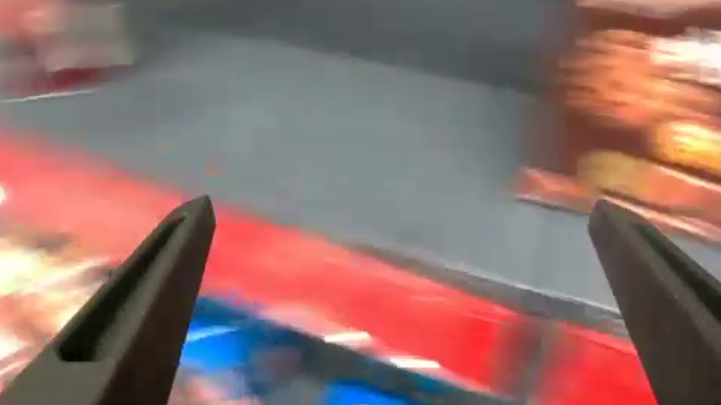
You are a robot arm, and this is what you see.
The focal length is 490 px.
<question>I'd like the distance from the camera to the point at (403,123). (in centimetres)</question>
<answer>26.9</answer>
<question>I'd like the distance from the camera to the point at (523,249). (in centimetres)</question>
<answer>20.5</answer>
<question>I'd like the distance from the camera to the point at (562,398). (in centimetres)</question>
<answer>18.8</answer>
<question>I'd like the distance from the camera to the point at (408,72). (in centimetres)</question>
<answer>30.4</answer>
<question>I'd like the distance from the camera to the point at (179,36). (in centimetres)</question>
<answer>35.1</answer>
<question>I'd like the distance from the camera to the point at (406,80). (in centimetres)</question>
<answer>29.9</answer>
